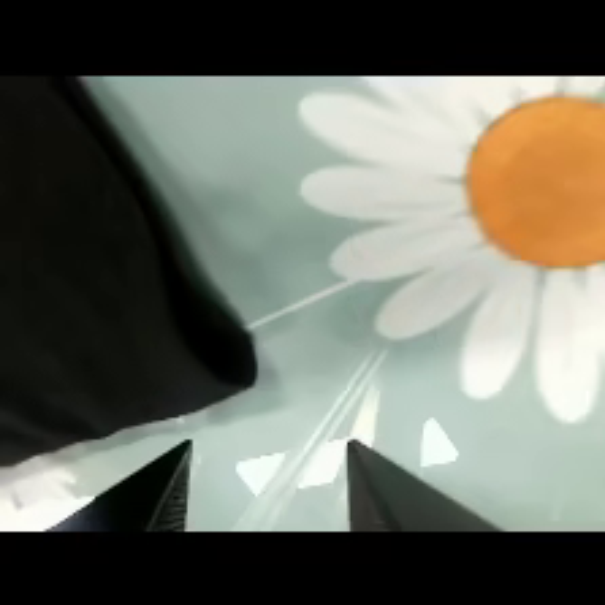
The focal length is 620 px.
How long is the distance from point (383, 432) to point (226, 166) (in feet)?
0.32

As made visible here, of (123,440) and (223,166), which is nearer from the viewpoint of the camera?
(223,166)

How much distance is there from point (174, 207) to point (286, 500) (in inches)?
4.93

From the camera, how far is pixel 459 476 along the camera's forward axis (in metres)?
0.20

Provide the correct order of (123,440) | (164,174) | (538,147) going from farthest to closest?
(123,440)
(164,174)
(538,147)

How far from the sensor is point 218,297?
207 millimetres

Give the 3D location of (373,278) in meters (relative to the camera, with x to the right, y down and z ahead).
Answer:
(0.020, -0.007, 0.177)

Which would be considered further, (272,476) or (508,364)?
(272,476)

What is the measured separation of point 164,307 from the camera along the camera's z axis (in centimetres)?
21.2

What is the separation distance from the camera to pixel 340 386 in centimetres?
20.3

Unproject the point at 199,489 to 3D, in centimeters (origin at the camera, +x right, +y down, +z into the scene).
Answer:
(-4.6, 8.3, 27.0)

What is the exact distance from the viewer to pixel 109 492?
0.14m

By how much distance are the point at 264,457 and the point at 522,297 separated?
0.12 metres

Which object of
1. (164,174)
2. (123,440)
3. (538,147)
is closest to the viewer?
(538,147)

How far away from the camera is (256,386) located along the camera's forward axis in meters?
0.22

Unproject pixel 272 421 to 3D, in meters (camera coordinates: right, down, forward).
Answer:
(-0.011, 0.044, 0.226)

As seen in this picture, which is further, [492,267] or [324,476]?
[324,476]

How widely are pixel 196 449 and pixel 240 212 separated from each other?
11.6 cm

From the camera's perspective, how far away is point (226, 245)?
0.638 feet

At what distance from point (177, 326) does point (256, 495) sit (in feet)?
0.28

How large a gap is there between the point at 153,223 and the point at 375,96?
8.6cm

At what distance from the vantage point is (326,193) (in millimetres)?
171

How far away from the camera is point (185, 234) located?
20.0 cm
